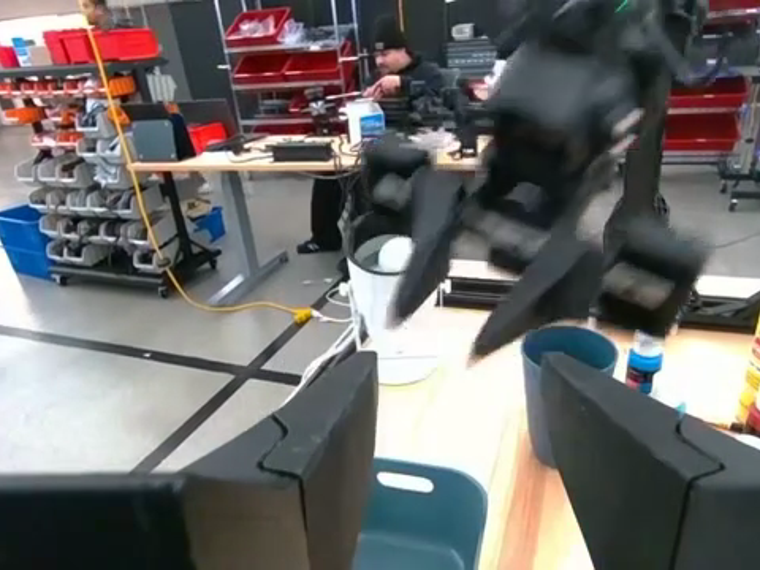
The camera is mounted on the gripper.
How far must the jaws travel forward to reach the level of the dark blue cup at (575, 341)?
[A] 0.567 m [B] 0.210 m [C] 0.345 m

[C] 0.345 m

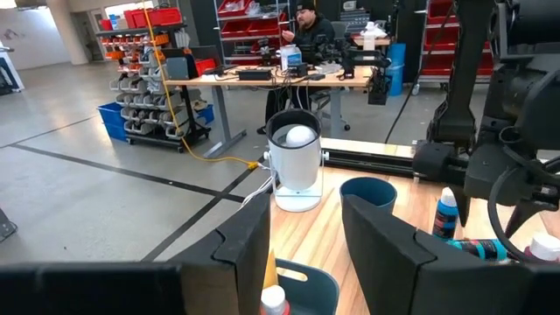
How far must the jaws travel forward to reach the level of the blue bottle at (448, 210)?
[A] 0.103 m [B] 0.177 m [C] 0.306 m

[C] 0.306 m

